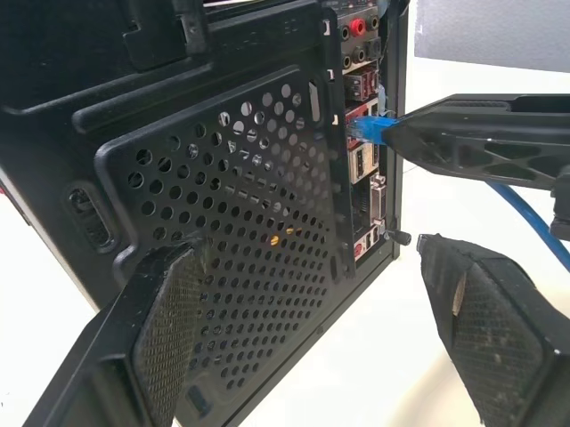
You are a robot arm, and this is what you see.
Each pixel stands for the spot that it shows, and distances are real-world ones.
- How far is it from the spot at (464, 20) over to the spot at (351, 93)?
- 65.0 cm
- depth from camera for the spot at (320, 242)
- 18.9 cm
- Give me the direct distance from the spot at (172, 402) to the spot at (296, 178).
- 10.7 cm
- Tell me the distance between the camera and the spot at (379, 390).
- 19.5 cm
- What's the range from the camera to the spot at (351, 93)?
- 18.0 cm
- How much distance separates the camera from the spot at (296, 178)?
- 15.9 cm
